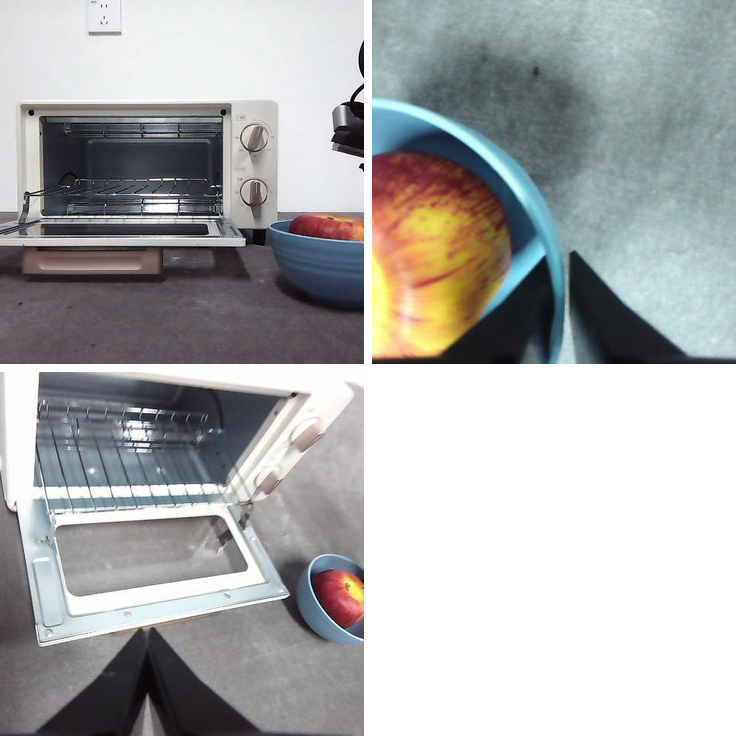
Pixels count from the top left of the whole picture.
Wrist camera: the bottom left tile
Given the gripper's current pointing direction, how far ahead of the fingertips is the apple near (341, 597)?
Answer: approximately 26.5 centimetres
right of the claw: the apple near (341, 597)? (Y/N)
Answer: Y
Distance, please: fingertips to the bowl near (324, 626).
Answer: approximately 36.5 centimetres
